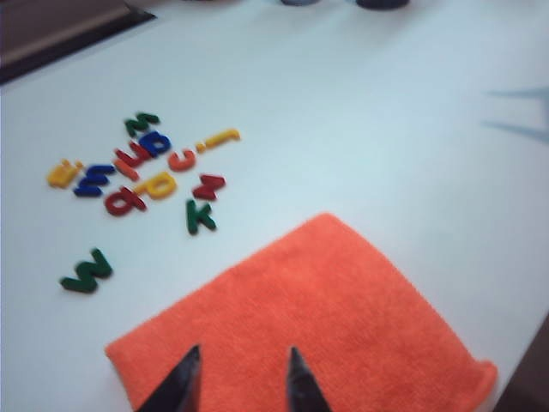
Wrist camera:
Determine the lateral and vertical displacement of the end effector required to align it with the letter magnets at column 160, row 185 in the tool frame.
Go 9.3 cm to the left and 6.2 cm down.
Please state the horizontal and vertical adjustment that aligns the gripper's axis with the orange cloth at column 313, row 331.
To center the orange cloth at column 313, row 331 on the tool axis, the gripper moves 2.5 cm to the right and 8.1 cm down.
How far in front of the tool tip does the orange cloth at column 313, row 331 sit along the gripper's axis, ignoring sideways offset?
Approximately 8.6 cm.
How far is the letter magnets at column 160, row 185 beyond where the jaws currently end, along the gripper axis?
About 22.6 cm, forward only.
